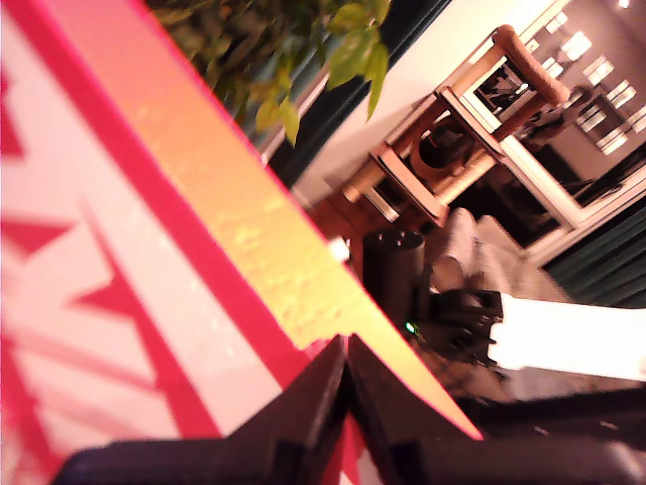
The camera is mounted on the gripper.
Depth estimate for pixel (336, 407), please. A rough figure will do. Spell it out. ten centimetres
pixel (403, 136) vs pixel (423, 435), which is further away pixel (403, 136)
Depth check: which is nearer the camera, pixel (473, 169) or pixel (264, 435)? pixel (264, 435)
